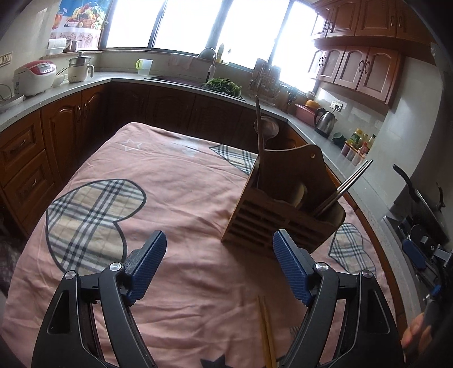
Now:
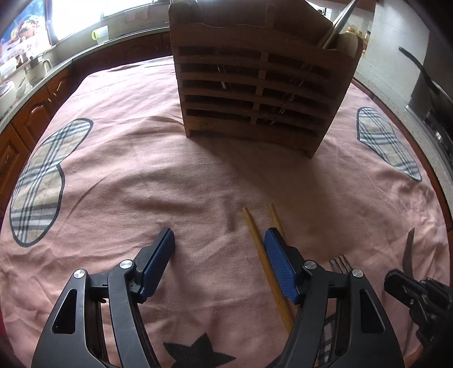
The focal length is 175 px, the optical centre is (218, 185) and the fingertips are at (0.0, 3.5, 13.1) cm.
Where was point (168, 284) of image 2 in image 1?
[207, 328]
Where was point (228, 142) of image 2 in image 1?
[245, 252]
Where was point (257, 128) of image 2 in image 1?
[266, 250]
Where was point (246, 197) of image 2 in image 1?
[252, 289]
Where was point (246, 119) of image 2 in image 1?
[261, 244]
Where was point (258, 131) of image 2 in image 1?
[265, 251]
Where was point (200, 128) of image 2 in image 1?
[231, 240]
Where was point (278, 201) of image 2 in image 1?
[267, 294]
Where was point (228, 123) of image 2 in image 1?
[250, 243]
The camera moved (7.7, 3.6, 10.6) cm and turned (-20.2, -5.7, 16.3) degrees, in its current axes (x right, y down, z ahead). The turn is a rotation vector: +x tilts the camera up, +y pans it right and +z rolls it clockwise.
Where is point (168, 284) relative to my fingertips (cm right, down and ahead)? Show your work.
Match in image 1: (207, 328)
Lens distortion: too large to triangulate
Depth by eye ≈ 9.9 cm
Right of the camera ≈ -3.2 cm
Down from the camera ≈ 6.5 cm
Offset = (right, down, depth) - fingertips = (-3.2, 6.5, 9.9) - (0.0, 3.5, 13.1) = (-3.2, 3.0, -3.2) cm
Between the fingers? no
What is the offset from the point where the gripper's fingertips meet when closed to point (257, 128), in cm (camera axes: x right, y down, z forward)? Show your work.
Match in image 1: (266, 250)
Lens distortion: too large to triangulate
Depth by eye ≈ 15.7 cm
Right of the camera ≈ 3.7 cm
Down from the camera ≈ -5.4 cm
Offset = (right, down, depth) - fingertips = (3.7, -5.4, 15.7) - (0.0, 3.5, 13.1) = (3.7, -8.9, 2.6) cm
Between the fingers? no
